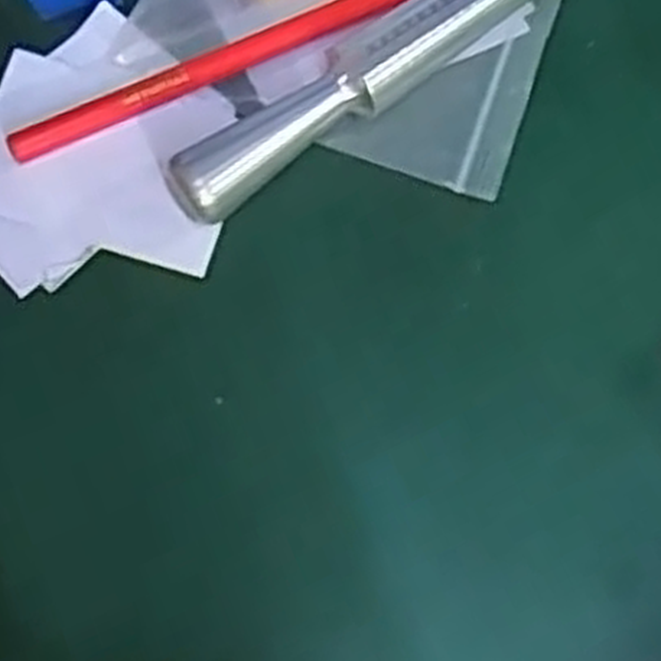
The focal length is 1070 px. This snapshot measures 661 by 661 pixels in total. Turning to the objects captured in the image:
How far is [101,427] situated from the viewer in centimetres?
29.3

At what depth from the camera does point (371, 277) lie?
31.1cm

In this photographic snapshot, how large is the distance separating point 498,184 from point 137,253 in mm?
108

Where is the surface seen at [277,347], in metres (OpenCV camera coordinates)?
(-0.015, 0.005, 0.303)

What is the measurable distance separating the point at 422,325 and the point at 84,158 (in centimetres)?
11.0

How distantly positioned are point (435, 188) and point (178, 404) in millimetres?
99

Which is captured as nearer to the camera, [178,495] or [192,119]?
[178,495]

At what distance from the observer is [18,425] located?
0.292 metres

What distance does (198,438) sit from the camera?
29.4 centimetres

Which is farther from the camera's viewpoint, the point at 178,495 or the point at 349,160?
the point at 349,160

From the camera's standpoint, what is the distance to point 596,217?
1.044 feet

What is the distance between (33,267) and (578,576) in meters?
0.172

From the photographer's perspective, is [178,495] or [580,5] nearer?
[178,495]

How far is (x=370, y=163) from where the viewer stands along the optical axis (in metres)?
0.320

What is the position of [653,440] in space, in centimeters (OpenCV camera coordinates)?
(9.0, 3.1, 29.9)

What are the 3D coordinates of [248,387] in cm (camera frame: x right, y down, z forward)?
(-2.2, 1.6, 29.8)

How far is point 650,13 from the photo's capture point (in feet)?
1.112

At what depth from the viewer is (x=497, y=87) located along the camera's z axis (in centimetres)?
32.8

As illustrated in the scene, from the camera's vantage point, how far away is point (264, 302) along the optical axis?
0.307 metres

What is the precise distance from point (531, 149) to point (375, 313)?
0.071 meters

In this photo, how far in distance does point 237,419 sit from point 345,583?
0.052 metres
